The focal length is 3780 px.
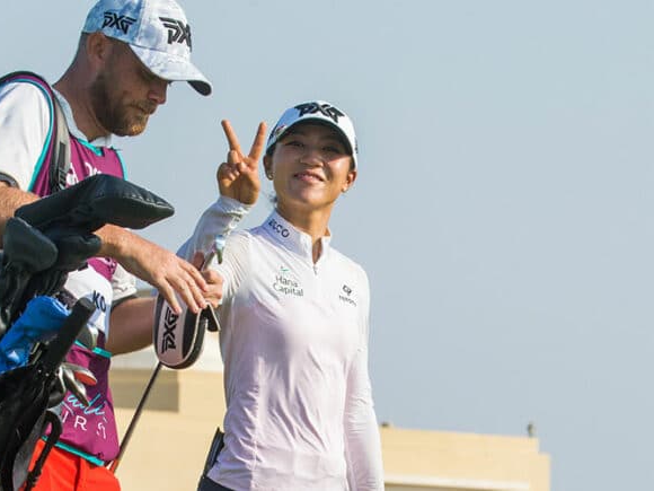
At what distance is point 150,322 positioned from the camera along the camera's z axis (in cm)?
1100

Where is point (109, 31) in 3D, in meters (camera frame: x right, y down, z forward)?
(-0.61, -0.60, 10.58)

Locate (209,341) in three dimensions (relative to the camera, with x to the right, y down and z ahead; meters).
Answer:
(-1.59, 1.30, 51.15)

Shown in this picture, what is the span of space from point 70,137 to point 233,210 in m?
0.96

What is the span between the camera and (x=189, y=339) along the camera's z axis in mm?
10389

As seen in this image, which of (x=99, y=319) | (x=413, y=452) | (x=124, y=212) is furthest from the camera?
(x=413, y=452)

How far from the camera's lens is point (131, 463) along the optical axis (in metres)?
39.2

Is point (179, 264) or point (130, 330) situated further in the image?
point (130, 330)

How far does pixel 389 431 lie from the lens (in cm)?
5291

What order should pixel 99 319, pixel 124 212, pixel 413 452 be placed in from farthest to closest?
1. pixel 413 452
2. pixel 99 319
3. pixel 124 212

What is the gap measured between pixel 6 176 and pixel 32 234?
4.26 ft

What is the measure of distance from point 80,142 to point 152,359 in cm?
4456

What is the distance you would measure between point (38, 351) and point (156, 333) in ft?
7.78

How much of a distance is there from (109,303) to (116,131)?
0.50m

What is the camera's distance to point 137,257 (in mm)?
8732

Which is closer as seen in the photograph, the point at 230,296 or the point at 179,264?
the point at 179,264

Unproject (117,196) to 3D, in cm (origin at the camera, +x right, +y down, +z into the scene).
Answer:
(-45, -10, 816)

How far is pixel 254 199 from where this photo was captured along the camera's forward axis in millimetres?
11312

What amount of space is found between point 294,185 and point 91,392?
1.56 m

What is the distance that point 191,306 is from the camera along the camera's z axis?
878cm

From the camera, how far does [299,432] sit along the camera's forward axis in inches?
435

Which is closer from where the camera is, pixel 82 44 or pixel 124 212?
pixel 124 212

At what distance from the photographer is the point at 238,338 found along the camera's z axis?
11.2 metres
